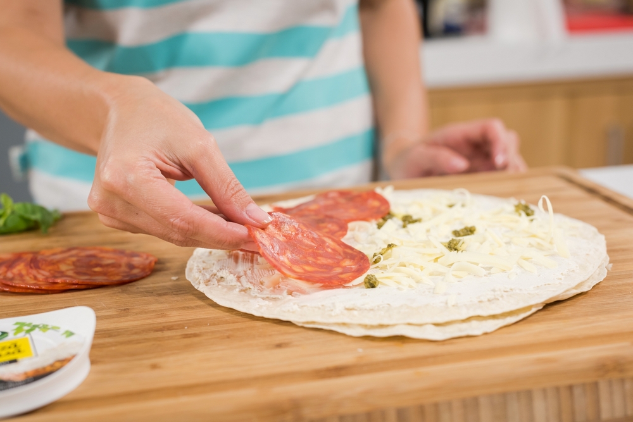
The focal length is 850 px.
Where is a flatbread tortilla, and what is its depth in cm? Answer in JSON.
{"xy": [414, 300], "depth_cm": 49.4}
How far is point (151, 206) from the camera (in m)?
0.486
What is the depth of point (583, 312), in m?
0.491
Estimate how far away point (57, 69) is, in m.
0.581
